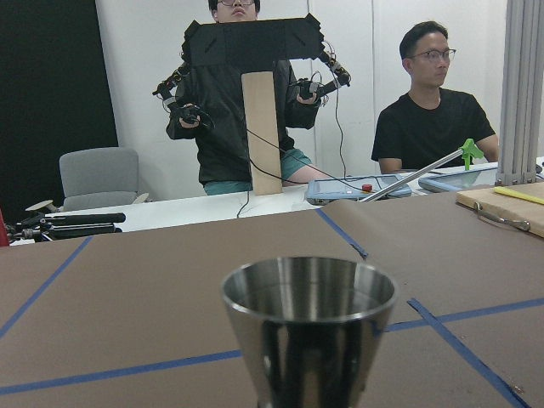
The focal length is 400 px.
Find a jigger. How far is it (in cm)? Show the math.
Position in the image: (291, 356)
Edge pixels: (235, 332), (382, 332)
Apparent size = 382 - 235 = 147 px
Actual size: about 6.6 cm
Depth = focal length * actual size / apparent size = 400 * 6.6 / 147 = 18.0 cm
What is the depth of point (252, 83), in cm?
124.7
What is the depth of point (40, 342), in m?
0.373
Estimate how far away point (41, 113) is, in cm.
218.5
